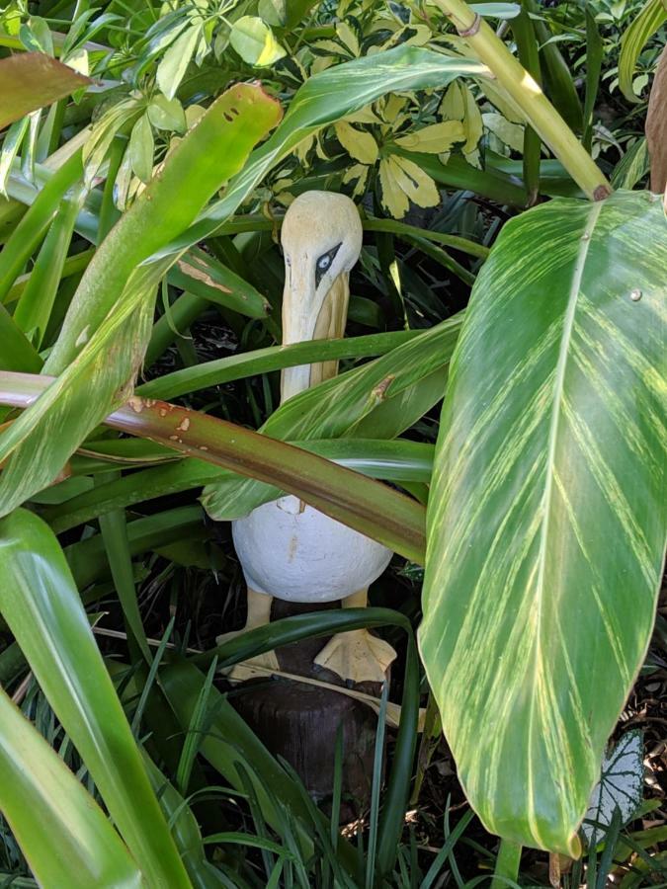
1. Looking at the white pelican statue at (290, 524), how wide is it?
About 0.18 metres.
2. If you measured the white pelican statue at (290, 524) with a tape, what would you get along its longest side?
About 0.55 metres.
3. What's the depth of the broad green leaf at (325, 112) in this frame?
About 1.05 metres.
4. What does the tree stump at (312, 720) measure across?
About 0.16 metres.
